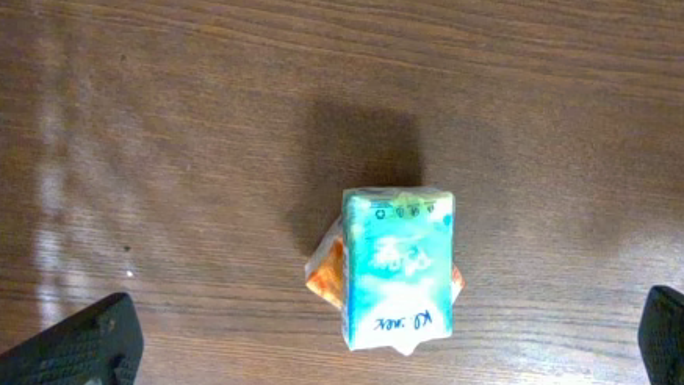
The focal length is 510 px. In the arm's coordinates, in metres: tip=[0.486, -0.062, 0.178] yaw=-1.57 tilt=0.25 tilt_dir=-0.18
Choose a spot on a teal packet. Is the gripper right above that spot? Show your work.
Teal packet: at (398, 218)
Going straight down, the gripper lands at: (376, 130)
Gap right in the picture: about 0.010 m
Gap up in the picture: about -0.032 m
Picture right, in the arm's axes = (cos(yaw), sin(yaw)) = (cos(-1.57), sin(-1.57)) = (0.001, -1.000)
Picture up, in the arm's axes = (-sin(yaw), cos(yaw)) = (1.000, 0.001)
Move = gap right * picture right + gap up * picture up = 0.010 * (0.001, -1.000) + (-0.032) * (1.000, 0.001) = (-0.032, -0.010) m
New position = tip + move = (0.486, -0.062) + (-0.032, -0.010) = (0.454, -0.072) m
Distance to move = sqrt((-0.032)^2 + (-0.010)^2) = 0.034 m
Lined up (within 0.02 m)? 0.034 >= 0.02, so no
